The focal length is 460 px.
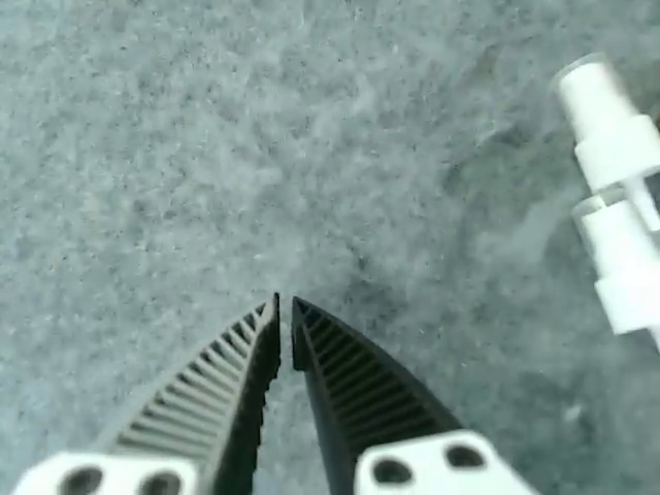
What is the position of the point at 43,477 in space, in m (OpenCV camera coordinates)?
(-0.043, 0.034, 0.069)

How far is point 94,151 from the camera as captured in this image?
6.46 inches

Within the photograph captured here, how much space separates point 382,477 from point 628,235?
0.10 m

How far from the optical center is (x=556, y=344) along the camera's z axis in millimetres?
136

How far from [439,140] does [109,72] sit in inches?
4.74

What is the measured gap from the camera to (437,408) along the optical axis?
90 millimetres

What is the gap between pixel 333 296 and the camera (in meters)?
0.14

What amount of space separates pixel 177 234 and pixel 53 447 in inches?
3.02

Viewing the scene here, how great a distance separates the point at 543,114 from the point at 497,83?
18 mm

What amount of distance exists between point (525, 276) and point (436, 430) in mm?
73

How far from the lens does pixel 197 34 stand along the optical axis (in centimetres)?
16.8

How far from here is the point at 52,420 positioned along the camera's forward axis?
14.8 cm

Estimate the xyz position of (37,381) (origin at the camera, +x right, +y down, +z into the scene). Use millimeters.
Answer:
(-94, 42, 151)

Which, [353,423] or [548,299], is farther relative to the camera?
[548,299]

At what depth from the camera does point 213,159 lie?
0.16 m

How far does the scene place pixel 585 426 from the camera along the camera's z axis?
0.429ft

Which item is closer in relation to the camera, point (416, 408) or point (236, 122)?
point (416, 408)

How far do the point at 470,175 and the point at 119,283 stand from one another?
0.12m

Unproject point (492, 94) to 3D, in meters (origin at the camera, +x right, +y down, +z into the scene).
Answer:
(0.053, -0.051, 0.153)

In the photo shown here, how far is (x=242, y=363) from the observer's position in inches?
4.03
